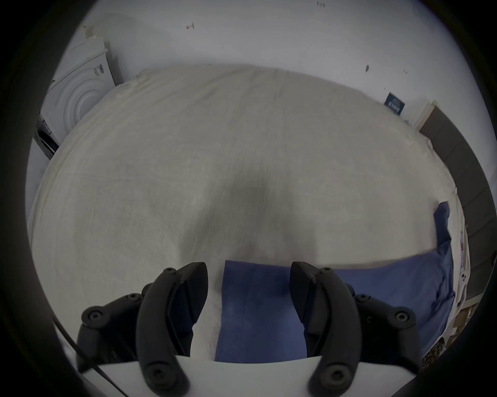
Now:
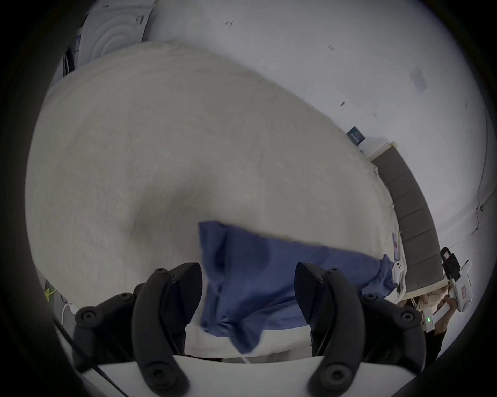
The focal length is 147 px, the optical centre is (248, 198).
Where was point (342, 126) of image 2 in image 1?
[376, 96]
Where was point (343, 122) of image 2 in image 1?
[376, 92]
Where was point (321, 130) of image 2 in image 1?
[363, 118]
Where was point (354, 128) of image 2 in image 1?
[390, 94]
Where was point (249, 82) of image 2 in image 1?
[236, 83]
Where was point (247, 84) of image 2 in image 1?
[233, 87]
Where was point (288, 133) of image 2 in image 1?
[322, 159]
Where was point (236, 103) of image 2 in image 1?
[206, 140]
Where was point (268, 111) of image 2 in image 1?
[274, 123]
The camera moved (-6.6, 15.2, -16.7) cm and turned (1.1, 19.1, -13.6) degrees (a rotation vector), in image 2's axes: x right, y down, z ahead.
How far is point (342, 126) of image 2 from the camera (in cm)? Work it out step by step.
In image 1: (376, 96)
Lens distortion: too large to triangulate
Depth ≈ 94.0 cm
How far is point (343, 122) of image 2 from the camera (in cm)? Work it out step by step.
In image 1: (376, 92)
Lens distortion: too large to triangulate
Depth ≈ 91.4 cm
